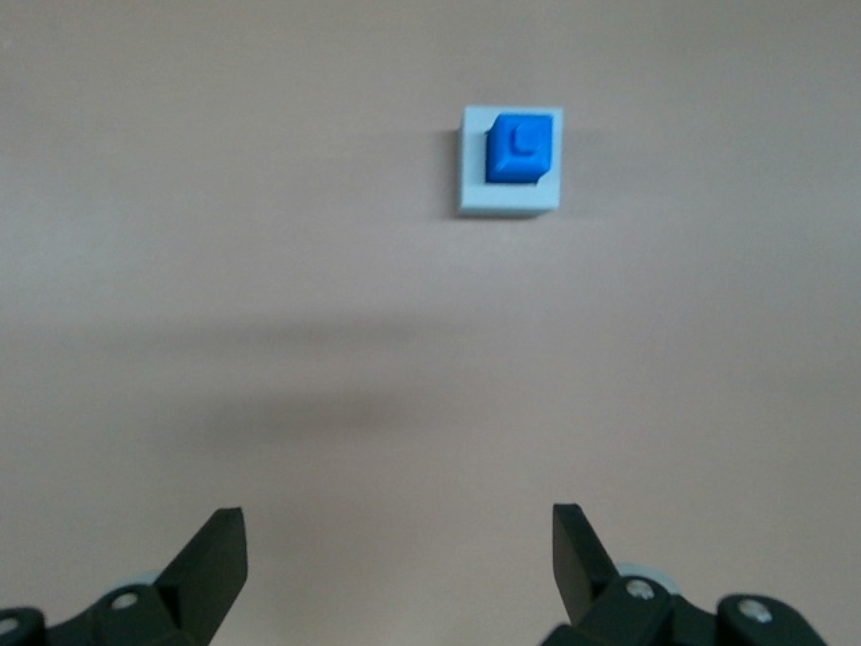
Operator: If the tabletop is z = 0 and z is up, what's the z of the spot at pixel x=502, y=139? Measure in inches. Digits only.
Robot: 4.7
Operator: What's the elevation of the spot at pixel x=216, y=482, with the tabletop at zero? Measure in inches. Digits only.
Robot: 0.0
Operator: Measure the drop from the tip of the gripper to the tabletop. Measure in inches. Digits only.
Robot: 16.3
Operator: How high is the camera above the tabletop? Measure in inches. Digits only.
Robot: 22.1
